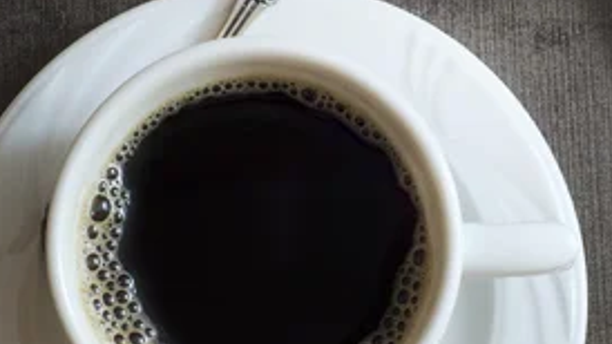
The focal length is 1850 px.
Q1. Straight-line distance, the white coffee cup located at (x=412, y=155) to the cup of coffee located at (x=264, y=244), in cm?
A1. Somewhere around 4.1 cm.

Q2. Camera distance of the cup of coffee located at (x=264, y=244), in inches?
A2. Its depth is about 16.0 in.

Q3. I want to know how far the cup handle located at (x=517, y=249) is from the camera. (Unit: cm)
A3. Roughly 38.5 cm.

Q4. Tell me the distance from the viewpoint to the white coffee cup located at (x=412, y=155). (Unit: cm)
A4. Maybe 39.3 cm.

